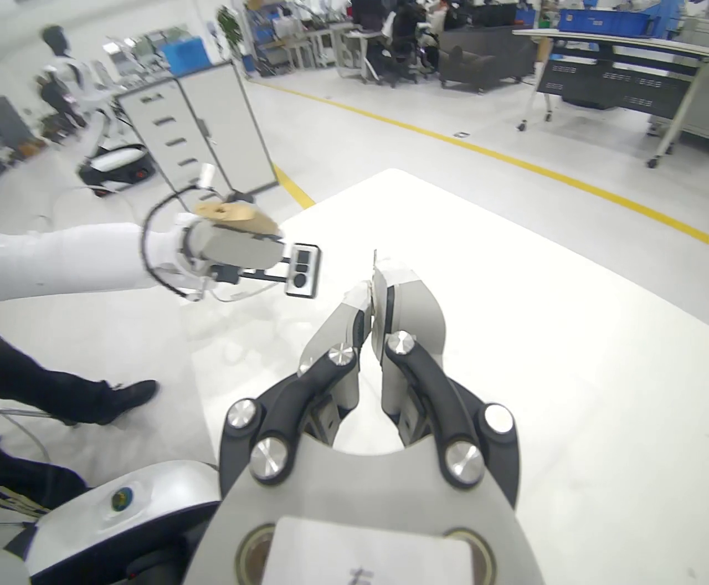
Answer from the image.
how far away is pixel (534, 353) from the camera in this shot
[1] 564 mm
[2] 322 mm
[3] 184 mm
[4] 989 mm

[2] 322 mm

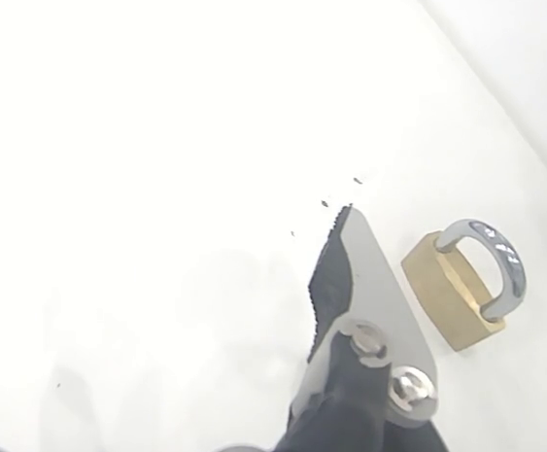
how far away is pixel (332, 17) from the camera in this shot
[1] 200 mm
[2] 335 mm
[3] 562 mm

[2] 335 mm

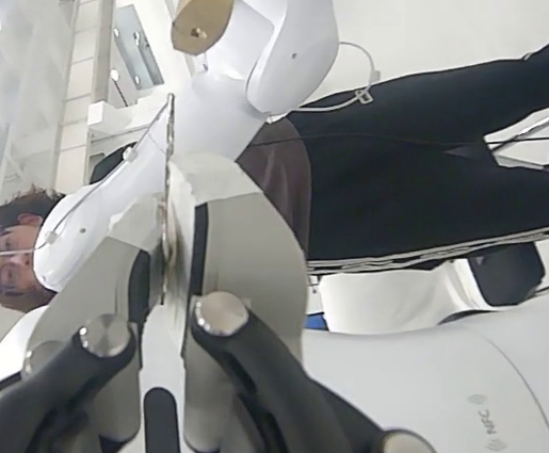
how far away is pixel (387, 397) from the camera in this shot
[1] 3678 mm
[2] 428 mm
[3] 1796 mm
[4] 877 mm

[2] 428 mm

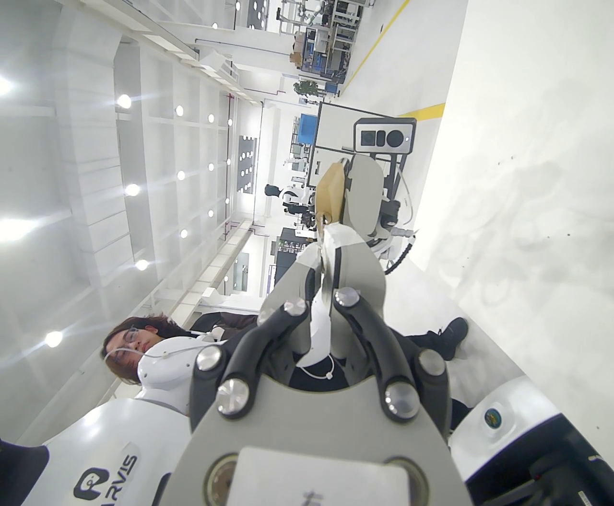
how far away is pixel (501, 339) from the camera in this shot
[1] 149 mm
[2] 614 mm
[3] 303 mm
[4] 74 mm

[3] 303 mm

